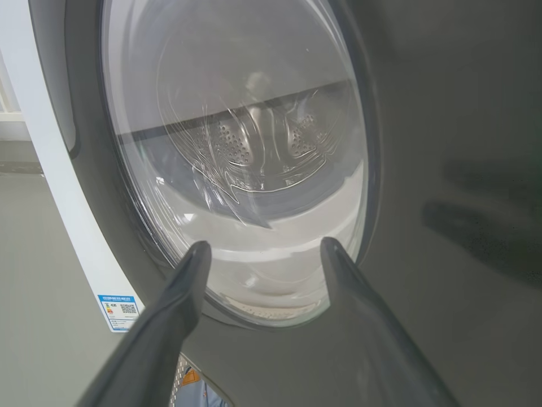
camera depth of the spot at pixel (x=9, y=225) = 85 cm
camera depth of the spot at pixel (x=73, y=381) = 49 cm
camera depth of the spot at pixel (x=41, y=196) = 99 cm
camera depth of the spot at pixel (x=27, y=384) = 48 cm
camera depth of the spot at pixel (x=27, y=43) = 29 cm
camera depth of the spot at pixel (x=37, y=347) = 54 cm
